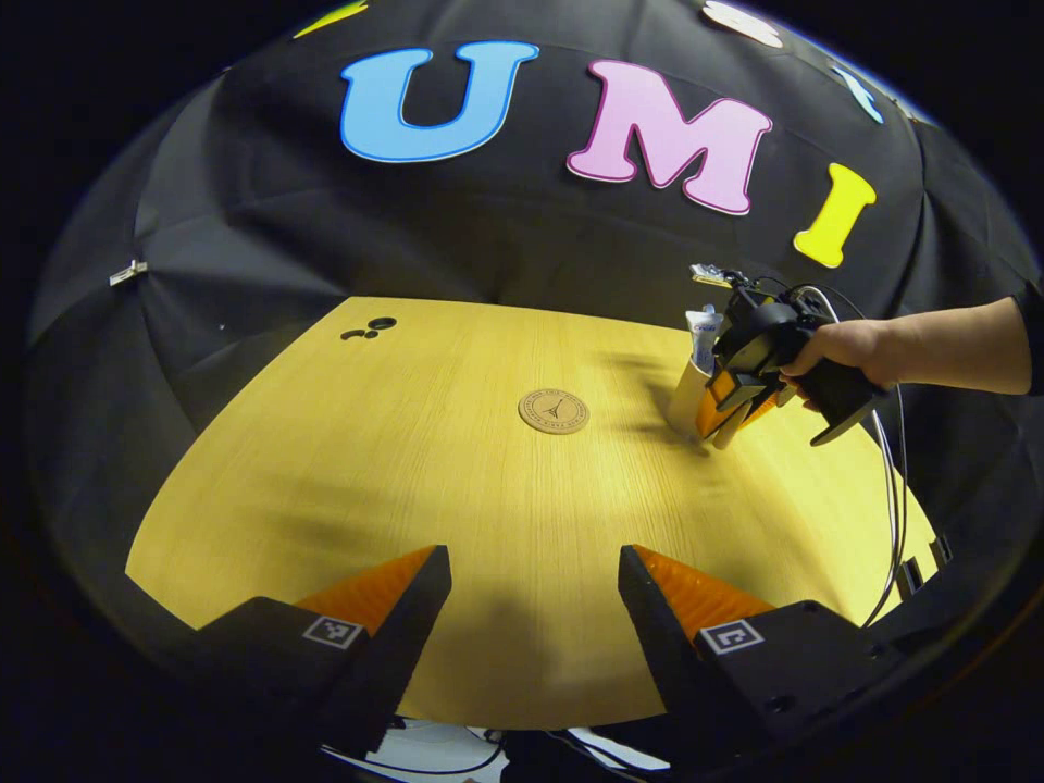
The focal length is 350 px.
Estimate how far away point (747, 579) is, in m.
0.254
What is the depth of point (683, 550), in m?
0.287
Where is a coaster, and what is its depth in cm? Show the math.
Pixel: (554, 411)
Edges: (518, 411), (588, 411)
Apparent size = 588 - 518 = 70 px
True size ~ 9.3 cm
Distance = focal length * true size / apparent size = 350 * 9.3 / 70 = 46.5 cm
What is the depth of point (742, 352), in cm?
26.0
